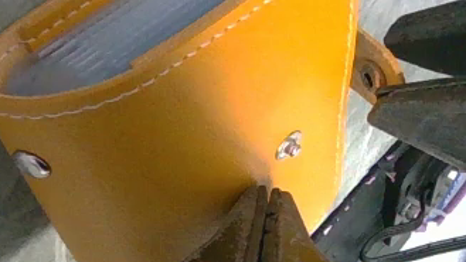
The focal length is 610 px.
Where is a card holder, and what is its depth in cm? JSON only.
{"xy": [143, 149], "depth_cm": 10.7}
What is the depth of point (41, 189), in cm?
11.0
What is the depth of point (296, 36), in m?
0.124
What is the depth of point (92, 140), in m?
0.100
